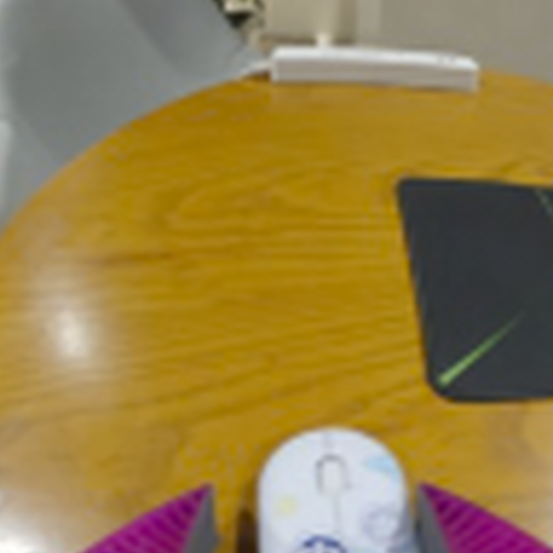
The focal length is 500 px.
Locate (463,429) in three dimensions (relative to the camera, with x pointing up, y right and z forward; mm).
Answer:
(-72, 88, 219)

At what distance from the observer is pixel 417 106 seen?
0.483 m

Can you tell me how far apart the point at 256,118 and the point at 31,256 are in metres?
0.248

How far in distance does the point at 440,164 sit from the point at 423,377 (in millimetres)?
218

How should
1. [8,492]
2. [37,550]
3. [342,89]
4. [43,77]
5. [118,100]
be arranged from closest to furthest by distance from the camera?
[37,550] → [8,492] → [342,89] → [43,77] → [118,100]

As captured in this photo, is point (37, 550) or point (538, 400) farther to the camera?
point (538, 400)

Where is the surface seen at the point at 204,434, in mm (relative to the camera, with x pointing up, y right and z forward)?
(-73, -35, 226)

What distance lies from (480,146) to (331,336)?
26.3cm

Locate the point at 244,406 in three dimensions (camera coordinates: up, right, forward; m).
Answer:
(-0.062, -0.016, 0.237)

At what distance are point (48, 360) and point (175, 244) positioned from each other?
115 mm

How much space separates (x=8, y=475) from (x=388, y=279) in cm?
23.9

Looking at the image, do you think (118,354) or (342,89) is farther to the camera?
(342,89)

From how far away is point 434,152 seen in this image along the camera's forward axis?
409 mm

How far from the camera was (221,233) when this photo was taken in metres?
0.338

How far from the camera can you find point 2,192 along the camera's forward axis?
27.26 inches

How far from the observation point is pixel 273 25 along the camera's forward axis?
3389 millimetres

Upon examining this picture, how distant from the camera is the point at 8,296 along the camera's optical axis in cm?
30.4

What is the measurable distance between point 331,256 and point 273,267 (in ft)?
0.122

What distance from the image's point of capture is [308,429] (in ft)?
0.739

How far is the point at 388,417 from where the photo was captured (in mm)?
227

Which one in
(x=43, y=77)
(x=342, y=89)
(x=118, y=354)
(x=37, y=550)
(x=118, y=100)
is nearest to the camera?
(x=37, y=550)

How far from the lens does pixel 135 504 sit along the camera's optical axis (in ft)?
0.657

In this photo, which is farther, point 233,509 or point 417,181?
point 417,181
